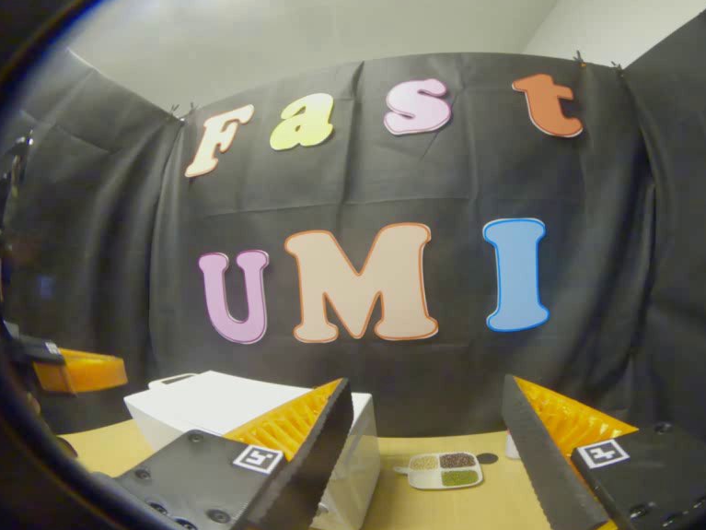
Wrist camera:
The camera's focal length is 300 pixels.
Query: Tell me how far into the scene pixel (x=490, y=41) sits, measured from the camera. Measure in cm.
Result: 132.3 centimetres
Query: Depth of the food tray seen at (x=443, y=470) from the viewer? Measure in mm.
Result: 492 millimetres
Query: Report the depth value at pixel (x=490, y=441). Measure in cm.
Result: 58.7 centimetres
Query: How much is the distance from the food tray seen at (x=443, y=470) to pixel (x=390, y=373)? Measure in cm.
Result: 31.3 centimetres
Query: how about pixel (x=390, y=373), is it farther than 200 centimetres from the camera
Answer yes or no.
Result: no
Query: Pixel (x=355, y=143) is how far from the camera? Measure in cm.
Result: 78.8 centimetres
